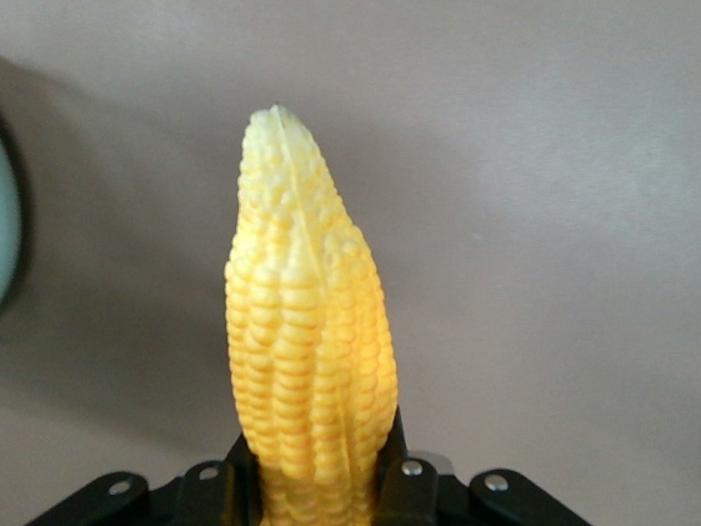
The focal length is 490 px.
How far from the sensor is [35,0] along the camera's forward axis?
0.314 m

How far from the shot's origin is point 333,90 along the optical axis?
29.9cm

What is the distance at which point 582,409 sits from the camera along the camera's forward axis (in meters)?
0.325

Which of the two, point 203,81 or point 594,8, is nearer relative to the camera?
point 594,8

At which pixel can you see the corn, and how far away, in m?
(306,337), 0.113 m

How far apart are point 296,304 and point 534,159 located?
23.0 centimetres

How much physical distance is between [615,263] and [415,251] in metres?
0.125

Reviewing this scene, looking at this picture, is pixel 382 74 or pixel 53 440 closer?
pixel 382 74

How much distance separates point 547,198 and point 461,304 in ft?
0.285

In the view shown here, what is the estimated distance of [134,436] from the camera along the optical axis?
1.269 feet

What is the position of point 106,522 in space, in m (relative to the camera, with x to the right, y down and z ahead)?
(-0.050, 0.053, 0.100)

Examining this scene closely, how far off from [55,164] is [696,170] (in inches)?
16.44

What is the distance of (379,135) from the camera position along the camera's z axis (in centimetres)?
30.2

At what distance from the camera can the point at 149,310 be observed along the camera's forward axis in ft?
1.171

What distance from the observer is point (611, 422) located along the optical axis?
32.4 cm

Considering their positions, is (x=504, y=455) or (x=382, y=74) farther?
(x=504, y=455)

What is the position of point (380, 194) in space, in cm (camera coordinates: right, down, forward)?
(1.9, -4.4, 31.0)

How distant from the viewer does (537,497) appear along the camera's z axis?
10.3 cm
